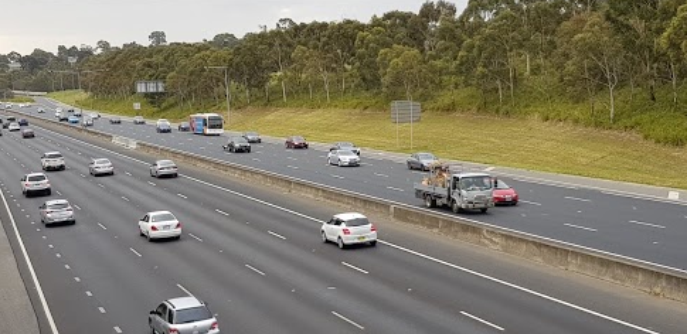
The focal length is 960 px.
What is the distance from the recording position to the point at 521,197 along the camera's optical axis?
5282 cm

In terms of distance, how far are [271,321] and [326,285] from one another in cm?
516

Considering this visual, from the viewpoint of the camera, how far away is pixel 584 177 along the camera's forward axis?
5993 cm

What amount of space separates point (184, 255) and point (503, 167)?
35.2 metres

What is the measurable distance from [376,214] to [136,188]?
75.6ft

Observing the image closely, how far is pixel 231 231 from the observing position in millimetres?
44232

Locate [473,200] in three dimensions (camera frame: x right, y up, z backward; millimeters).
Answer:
(6209, -1602, -45577)

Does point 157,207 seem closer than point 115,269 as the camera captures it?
No

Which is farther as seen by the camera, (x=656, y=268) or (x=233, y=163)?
(x=233, y=163)

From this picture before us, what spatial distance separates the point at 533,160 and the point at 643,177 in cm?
1395

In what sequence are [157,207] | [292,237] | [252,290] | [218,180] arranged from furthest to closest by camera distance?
[218,180] > [157,207] > [292,237] > [252,290]

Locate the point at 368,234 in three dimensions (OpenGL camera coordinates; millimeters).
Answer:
(1026, -2729, -38530)

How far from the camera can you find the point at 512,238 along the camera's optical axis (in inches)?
1395

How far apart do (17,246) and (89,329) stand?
1654 centimetres

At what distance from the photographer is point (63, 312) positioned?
2907 centimetres

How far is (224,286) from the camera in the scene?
31777 millimetres

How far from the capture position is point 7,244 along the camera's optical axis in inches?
1677

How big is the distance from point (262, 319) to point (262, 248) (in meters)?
12.5

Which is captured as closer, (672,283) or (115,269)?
(672,283)

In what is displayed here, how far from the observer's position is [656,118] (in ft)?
260

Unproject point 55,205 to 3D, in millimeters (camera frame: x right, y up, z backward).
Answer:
(-14485, -1975, -47988)

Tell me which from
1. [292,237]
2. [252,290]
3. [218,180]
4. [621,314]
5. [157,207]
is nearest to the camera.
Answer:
[621,314]

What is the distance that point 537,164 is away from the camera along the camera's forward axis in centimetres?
7121
